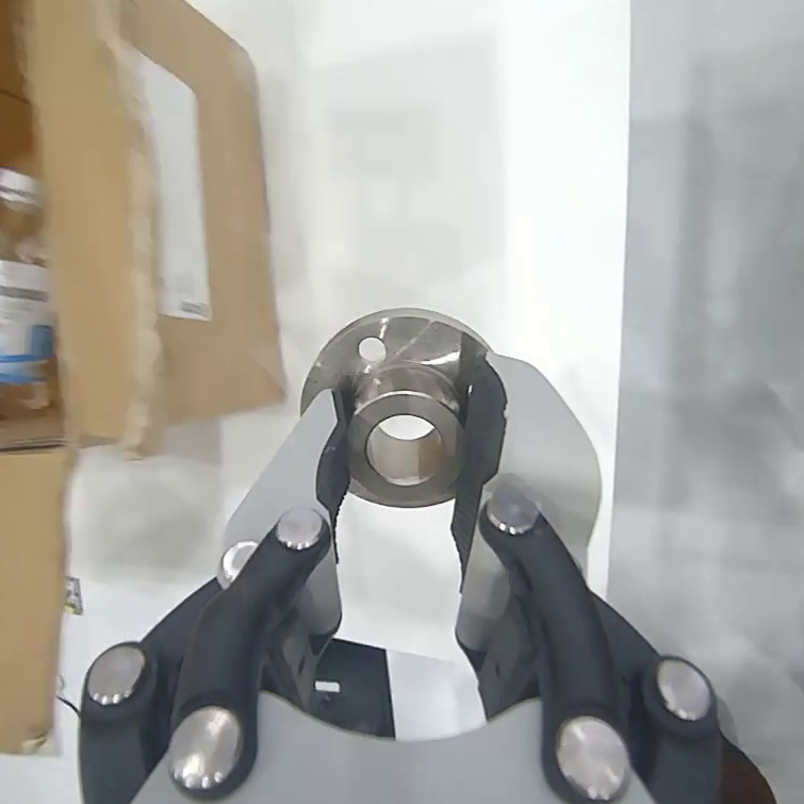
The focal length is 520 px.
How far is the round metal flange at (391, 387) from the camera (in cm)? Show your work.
True size ≈ 5.1 cm
Edges: (364, 499), (411, 308)
Size in pixels = √((411 - 364)² + (499 - 308)²) = 197 px
Depth = focal length · true size / size in pixels = 520 · 5.1 / 197 = 13.5 cm
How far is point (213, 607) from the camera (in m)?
0.074
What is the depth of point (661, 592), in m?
0.871
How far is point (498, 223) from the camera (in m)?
0.298
